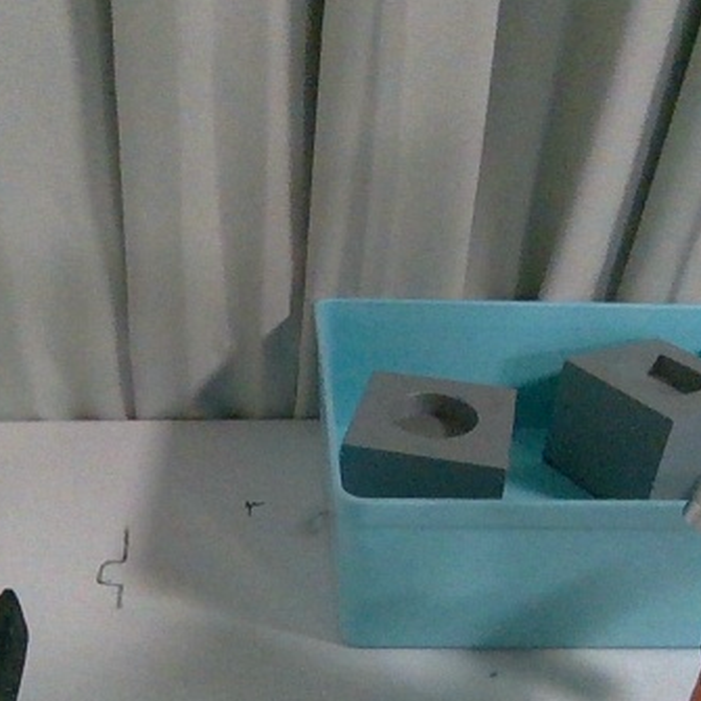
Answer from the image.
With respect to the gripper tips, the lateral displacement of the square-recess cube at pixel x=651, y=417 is 21.6 cm to the right.
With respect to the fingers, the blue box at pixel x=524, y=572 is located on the right.
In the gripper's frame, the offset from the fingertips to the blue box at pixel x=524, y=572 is 11.4 cm to the right, 19.3 cm down and 23.7 cm forward.
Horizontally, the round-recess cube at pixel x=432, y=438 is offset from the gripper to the right.
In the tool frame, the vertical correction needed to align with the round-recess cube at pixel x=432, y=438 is 16.3 cm down.
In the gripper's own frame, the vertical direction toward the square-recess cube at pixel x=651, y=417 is down.
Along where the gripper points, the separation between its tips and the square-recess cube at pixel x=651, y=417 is 35.1 cm.
